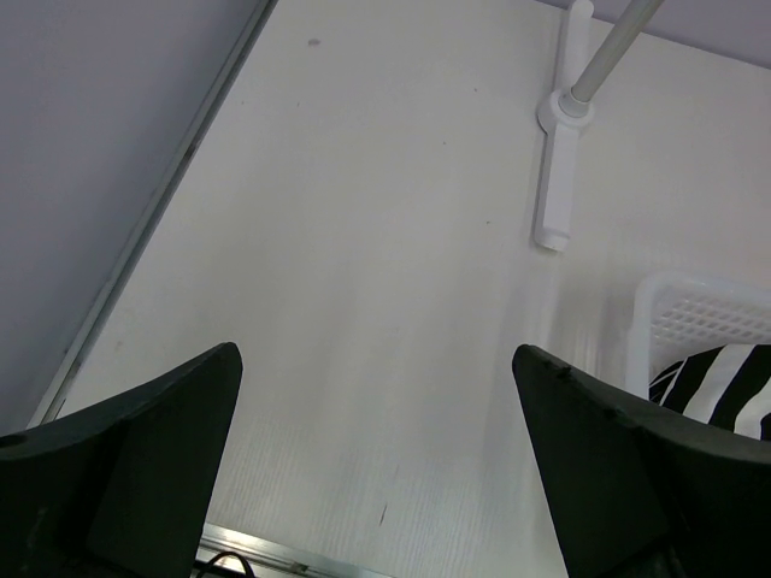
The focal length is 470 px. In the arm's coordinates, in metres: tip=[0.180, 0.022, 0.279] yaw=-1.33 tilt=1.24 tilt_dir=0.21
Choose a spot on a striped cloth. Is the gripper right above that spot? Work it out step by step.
Striped cloth: at (718, 385)
Going straight down, the gripper lands at: (351, 431)
Gap right in the picture: about 0.297 m
Gap up in the picture: about 0.034 m
Picture right, in the arm's axes = (cos(yaw), sin(yaw)) = (cos(-1.33), sin(-1.33)) = (0.238, -0.971)
Picture up, in the arm's axes = (-sin(yaw), cos(yaw)) = (0.971, 0.238)
Move = gap right * picture right + gap up * picture up = 0.297 * (0.238, -0.971) + 0.034 * (0.971, 0.238) = (0.104, -0.280) m
Goal = tip + move = (0.180, 0.022) + (0.104, -0.280) = (0.284, -0.258) m
Length of the move = sqrt(0.104^2 + (-0.280)^2) = 0.299 m
Lined up (within 0.02 m)? 0.299 >= 0.02, so no
